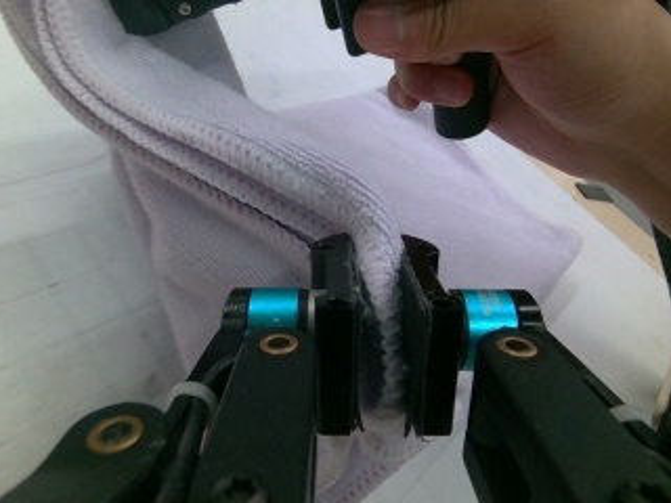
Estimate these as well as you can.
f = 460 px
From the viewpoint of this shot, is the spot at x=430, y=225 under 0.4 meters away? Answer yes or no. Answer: yes
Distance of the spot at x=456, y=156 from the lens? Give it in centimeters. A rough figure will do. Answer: about 36 centimeters
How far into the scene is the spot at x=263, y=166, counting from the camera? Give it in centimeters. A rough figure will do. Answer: about 11 centimeters
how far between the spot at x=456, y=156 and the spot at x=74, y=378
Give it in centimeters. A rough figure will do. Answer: about 30 centimeters
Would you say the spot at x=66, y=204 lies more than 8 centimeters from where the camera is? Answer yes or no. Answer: yes
